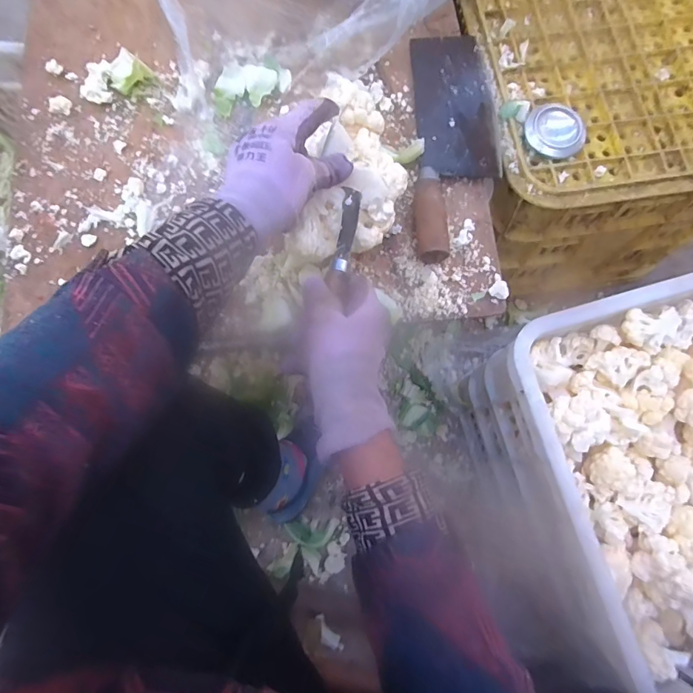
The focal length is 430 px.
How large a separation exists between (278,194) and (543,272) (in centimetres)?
51.0

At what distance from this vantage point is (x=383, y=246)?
0.44m

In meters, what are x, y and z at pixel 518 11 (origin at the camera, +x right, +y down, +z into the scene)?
(0.210, -0.408, 0.519)

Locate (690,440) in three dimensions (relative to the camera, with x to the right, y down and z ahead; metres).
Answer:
(0.340, 0.093, 0.421)

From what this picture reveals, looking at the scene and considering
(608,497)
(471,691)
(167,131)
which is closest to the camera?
(471,691)

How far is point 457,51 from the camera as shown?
485 millimetres

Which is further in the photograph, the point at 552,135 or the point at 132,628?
the point at 552,135

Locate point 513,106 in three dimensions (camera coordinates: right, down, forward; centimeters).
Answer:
(18.6, -26.7, 47.5)

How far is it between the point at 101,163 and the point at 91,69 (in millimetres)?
114

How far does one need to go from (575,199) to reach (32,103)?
0.62 meters

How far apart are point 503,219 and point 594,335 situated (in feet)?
0.58

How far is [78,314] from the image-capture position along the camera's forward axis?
0.23 metres

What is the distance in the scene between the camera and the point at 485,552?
24.55 inches

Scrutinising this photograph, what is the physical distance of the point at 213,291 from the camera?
11.29 inches

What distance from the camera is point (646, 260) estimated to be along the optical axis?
67.9cm

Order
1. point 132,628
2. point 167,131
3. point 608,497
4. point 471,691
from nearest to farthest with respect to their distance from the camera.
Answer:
point 471,691
point 132,628
point 608,497
point 167,131

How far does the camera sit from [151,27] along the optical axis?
509mm

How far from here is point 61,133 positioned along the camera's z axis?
0.48 metres

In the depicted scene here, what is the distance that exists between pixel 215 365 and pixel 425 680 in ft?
1.84

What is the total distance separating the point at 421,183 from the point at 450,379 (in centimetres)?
34.9

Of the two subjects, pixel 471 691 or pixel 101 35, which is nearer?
pixel 471 691

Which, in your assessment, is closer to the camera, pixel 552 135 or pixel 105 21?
pixel 552 135

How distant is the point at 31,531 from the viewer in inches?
8.54
